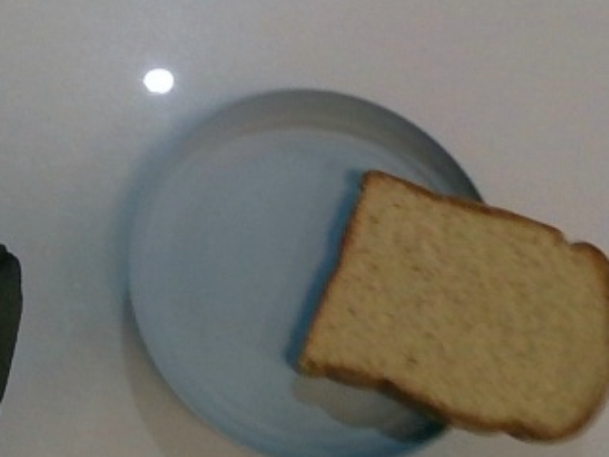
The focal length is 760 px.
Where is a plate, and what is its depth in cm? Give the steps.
Pixel: (214, 283)
Edges: (266, 453), (320, 92)
Span in the image = sqrt((320 - 266)^2 + (453 - 92)^2) = 365 px
Physical span ≈ 20.4 cm
Distance from the camera = focal length * physical span / span in the image = 760 * 20.4 / 365 = 42.5 cm
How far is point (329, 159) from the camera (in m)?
0.449
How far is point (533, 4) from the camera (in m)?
0.553
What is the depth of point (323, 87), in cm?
47.8
